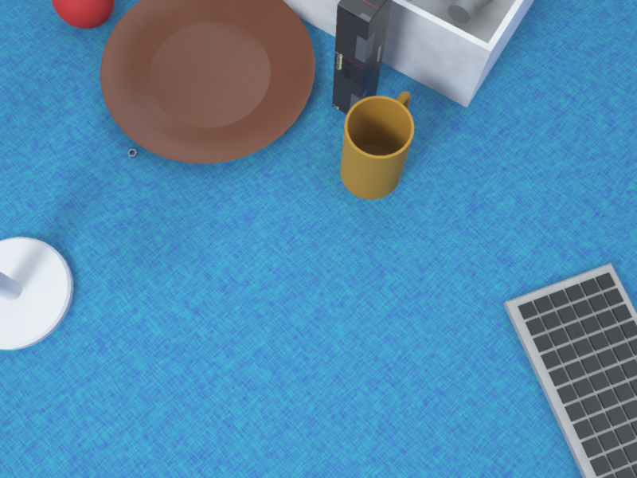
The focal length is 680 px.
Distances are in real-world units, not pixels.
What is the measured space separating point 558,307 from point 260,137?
38.8 centimetres

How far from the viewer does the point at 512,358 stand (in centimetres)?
74.2

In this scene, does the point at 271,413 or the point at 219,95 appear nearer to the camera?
the point at 271,413

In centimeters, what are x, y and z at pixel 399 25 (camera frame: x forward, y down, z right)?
(77.2, -24.2, 9.2)

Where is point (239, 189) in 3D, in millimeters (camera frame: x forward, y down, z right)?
(801, -59, -93)

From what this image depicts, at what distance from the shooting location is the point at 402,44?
800 mm

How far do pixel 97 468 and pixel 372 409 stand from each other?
0.956 ft

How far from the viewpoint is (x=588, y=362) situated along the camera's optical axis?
0.724 metres

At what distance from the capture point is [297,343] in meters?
0.745

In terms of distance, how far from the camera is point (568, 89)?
0.845 m

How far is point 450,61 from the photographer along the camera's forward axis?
777 mm

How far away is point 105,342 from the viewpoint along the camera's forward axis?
744mm

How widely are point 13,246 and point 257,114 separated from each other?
0.317m

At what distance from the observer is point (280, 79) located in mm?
838

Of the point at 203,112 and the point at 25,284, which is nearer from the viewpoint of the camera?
the point at 25,284

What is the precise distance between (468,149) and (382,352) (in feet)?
0.878

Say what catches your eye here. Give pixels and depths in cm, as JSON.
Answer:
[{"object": "box", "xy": [358, 50], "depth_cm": 69.5}, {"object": "mug", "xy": [379, 137], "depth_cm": 79.4}, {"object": "plate", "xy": [207, 76], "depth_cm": 84.3}]

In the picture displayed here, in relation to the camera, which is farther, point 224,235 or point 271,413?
point 224,235
